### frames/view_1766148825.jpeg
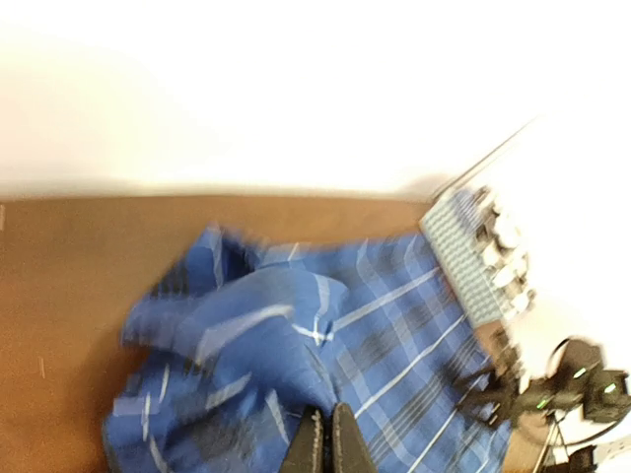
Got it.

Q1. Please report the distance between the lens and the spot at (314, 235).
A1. 19.6 inches from the camera.

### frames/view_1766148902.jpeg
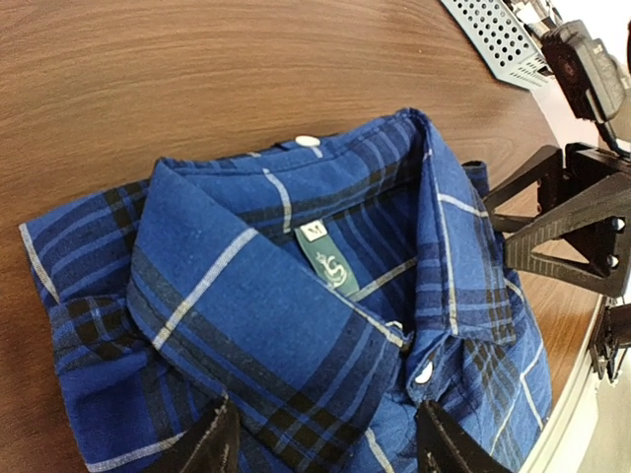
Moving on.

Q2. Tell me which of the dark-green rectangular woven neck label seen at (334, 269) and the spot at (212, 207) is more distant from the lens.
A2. The dark-green rectangular woven neck label seen at (334, 269) is further.

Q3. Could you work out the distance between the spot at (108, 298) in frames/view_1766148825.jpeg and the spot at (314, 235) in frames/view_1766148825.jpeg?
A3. Close to 12.0 inches.

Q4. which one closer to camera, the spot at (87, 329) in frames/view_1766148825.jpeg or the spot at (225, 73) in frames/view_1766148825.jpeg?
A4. It's the spot at (87, 329) in frames/view_1766148825.jpeg.

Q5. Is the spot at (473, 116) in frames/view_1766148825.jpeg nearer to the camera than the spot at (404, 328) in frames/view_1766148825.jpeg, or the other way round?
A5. Should be the spot at (404, 328) in frames/view_1766148825.jpeg.

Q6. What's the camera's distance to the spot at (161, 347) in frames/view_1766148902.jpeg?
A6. Depth: 3.5 inches.

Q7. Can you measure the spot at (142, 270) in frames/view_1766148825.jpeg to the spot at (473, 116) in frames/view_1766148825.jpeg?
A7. roughly 25.1 inches

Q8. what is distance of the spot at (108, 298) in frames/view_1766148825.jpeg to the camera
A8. 10.7 inches.

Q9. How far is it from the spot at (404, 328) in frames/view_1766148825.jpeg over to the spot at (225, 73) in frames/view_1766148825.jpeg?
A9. approx 16.7 inches

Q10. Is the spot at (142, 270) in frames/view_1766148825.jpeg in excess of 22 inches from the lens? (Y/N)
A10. N

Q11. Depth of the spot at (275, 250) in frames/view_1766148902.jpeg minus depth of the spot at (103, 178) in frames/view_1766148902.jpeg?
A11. I'd say -1.0 inches.

